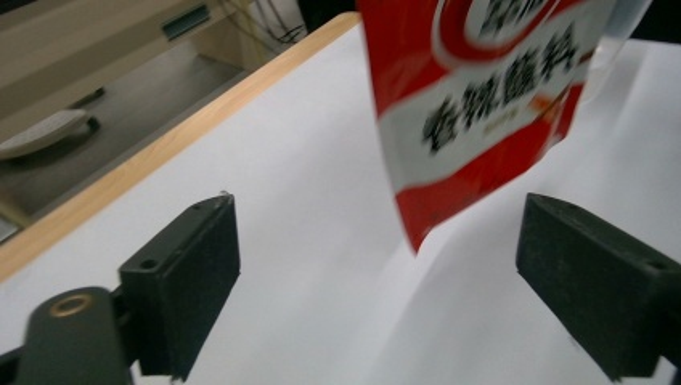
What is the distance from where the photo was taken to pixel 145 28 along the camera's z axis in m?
1.244

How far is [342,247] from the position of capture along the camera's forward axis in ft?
0.995

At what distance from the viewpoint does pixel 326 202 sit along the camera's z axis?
1.112ft

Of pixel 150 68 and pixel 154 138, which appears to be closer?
pixel 154 138

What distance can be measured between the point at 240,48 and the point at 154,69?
23.71 inches

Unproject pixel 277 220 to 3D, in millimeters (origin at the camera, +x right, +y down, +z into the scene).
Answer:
(-60, 28, 334)

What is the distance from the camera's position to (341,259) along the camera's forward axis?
0.296 m

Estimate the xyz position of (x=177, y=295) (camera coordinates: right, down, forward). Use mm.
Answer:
(-31, 20, 67)

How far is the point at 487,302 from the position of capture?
0.253 metres

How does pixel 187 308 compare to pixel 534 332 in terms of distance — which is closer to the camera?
pixel 187 308

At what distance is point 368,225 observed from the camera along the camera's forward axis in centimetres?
31.4

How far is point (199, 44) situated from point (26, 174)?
1016 millimetres

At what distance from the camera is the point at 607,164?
0.318 metres

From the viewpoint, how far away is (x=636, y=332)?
66 millimetres

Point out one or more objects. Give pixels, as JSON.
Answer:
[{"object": "packet", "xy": [484, 105]}]

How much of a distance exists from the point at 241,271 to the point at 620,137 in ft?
1.254

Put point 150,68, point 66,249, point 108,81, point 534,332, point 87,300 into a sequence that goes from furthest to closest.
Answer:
1. point 150,68
2. point 108,81
3. point 66,249
4. point 534,332
5. point 87,300

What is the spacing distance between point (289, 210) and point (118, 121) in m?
1.672
